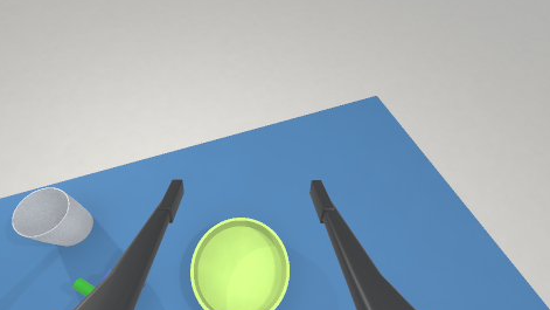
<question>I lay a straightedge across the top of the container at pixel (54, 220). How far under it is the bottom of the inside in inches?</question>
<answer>2.9</answer>
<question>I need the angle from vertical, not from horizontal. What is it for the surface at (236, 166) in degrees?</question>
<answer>90</answer>
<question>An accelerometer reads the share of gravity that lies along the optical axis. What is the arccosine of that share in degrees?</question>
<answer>32</answer>
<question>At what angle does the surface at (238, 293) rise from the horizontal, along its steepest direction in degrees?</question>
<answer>0</answer>
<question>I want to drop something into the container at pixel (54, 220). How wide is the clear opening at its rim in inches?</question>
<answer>2.4</answer>
